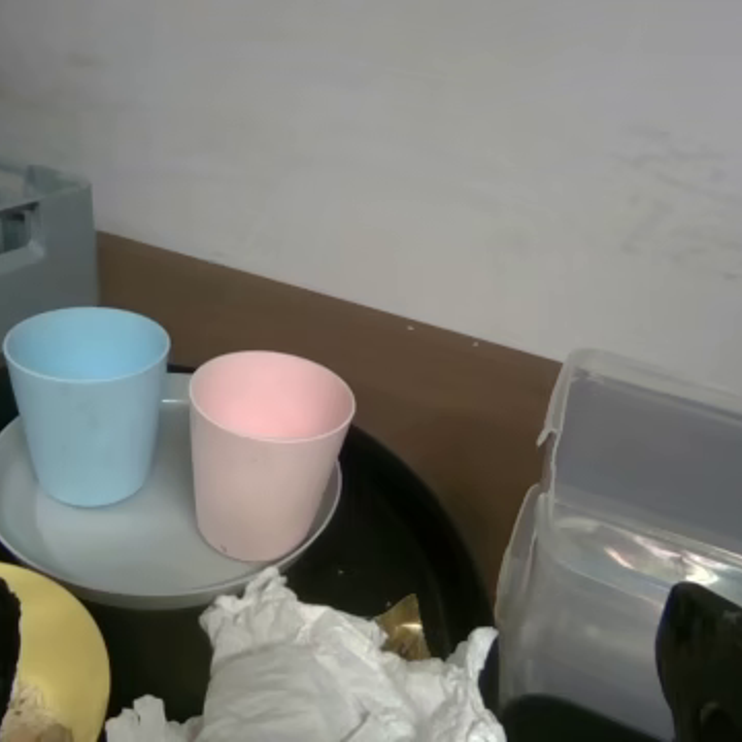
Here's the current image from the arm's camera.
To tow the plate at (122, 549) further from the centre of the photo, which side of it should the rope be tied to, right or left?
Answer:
left
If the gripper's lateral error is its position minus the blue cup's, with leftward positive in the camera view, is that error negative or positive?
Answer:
negative
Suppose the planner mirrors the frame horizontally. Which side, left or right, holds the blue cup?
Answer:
right
